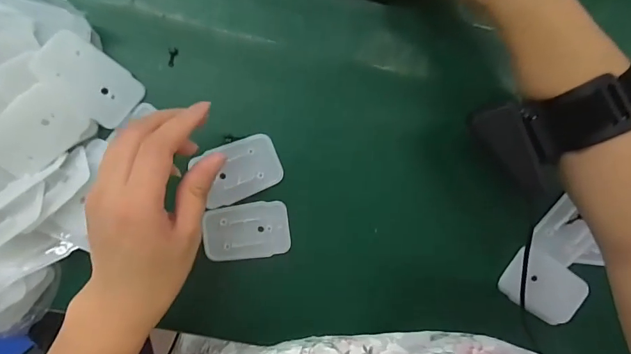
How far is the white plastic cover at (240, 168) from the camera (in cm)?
31.8
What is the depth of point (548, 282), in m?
0.35
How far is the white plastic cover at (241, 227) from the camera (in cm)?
32.5
